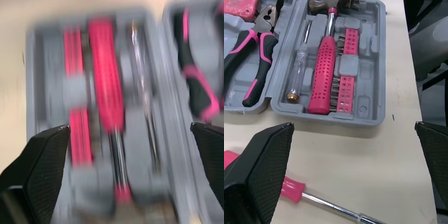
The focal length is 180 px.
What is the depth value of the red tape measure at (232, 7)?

~249 mm

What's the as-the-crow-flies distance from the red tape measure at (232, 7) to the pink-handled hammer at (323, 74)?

~164 mm

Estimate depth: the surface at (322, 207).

~171 mm

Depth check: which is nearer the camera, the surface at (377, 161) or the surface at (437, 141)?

the surface at (437, 141)

